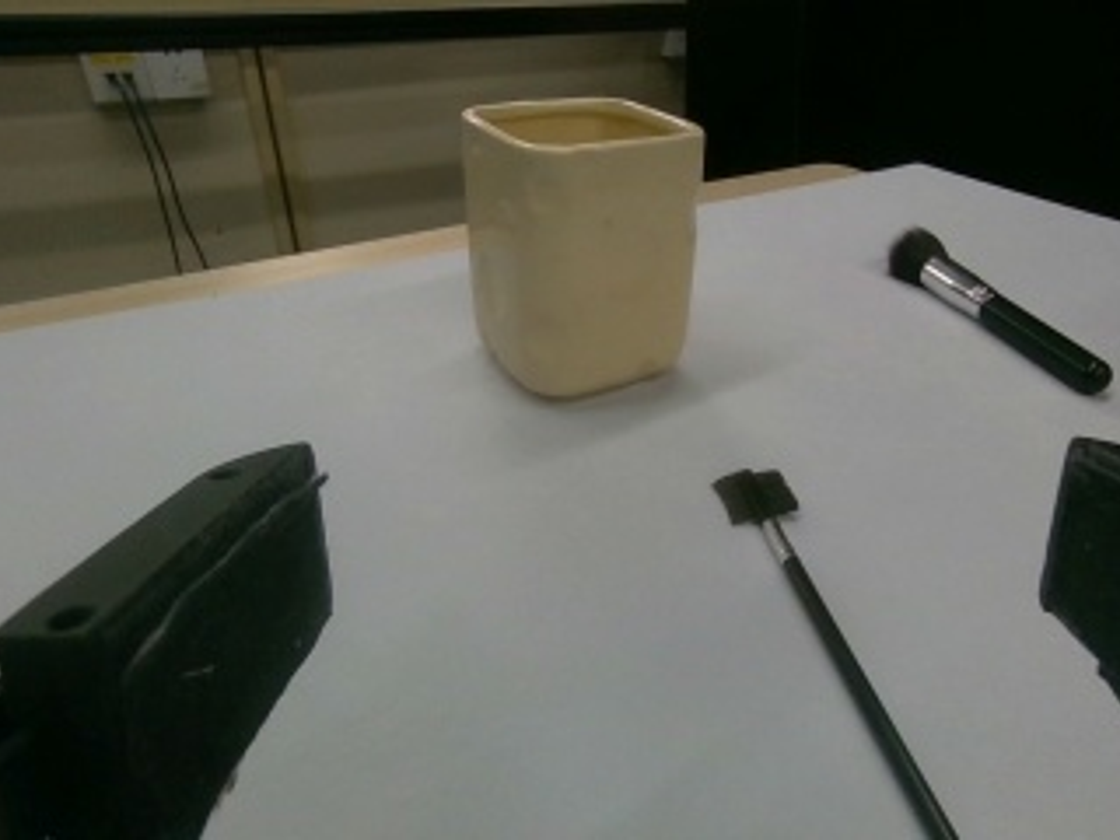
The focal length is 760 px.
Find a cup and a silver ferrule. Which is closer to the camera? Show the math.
Cup: at (579, 166), depth ≈ 27.1 cm
Silver ferrule: at (960, 288), depth ≈ 41.9 cm
Comparison: 27.1 < 41.9
Closer to the camera: cup
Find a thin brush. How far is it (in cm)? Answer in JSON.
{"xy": [754, 495], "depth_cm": 27.7}
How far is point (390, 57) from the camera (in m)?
1.437
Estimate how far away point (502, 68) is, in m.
1.576
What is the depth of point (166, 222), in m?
1.318
